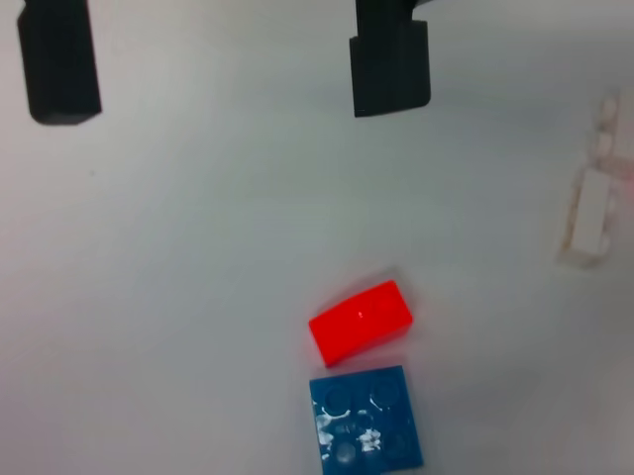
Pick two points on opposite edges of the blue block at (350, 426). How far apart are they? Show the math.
Real size ≈ 3.0 cm
Edge pixels: (316, 432), (413, 416)
Size in pixels = √((413 - 316)² + (432 - 416)²) = 98 px
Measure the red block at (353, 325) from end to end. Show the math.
Real size ≈ 3.2 cm
Edge pixels: (315, 343), (406, 302)
Size in pixels = √((406 - 315)² + (343 - 302)²) = 100 px
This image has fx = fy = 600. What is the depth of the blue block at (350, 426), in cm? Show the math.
Distance from the camera = focal length · real size / size in pixels = 600 · 3.0 / 98 = 18.4 cm
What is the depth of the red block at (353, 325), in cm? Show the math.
Distance from the camera = focal length · real size / size in pixels = 600 · 3.2 / 100 = 19.2 cm
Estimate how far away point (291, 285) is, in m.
0.21
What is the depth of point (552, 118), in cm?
23.2
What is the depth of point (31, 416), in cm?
19.6
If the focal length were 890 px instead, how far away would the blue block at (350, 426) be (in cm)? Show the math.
Distance from the camera = focal length · real size / size in pixels = 890 · 3.0 / 98 = 27.2 cm
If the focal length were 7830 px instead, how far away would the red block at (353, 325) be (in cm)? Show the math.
Distance from the camera = focal length · real size / size in pixels = 7830 · 3.2 / 100 = 250.6 cm
